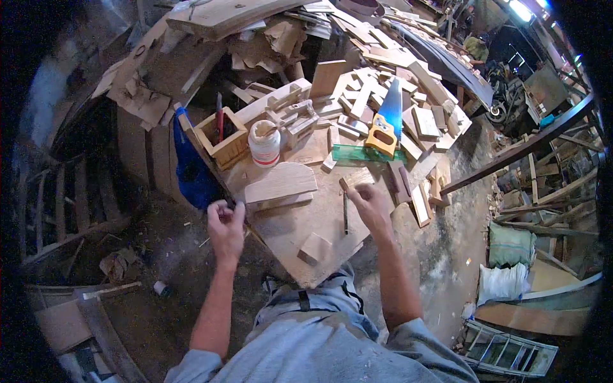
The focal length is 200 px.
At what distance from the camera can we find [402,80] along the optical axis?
645mm

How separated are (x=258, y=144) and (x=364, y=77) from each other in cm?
55.5

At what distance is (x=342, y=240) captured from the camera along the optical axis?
1.681ft

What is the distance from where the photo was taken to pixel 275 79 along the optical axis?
818 mm

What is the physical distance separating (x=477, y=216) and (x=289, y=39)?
2.463 m

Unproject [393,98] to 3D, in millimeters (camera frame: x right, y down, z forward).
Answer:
(304, -364, 611)

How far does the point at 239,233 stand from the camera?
0.357 meters

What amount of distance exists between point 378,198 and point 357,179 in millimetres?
157

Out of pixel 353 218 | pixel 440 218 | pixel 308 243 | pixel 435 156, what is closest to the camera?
pixel 308 243

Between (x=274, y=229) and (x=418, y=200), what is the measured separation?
1.466 metres

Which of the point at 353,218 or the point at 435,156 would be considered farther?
the point at 435,156

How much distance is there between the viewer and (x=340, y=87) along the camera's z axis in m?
0.668

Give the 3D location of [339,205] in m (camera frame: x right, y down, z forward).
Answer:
(0.078, 0.021, 0.539)

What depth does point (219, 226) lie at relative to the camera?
349 mm

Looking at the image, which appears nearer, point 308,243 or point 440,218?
point 308,243

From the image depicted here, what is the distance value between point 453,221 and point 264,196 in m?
2.018

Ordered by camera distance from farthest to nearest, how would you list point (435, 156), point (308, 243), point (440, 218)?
point (440, 218)
point (435, 156)
point (308, 243)

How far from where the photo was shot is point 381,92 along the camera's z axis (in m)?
0.636

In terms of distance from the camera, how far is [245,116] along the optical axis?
1.674ft

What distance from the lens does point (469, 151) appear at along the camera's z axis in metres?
1.987

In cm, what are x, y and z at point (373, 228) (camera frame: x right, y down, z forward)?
(12.6, 6.2, 37.8)

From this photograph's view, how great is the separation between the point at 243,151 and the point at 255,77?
49.1 centimetres

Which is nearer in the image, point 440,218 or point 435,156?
point 435,156
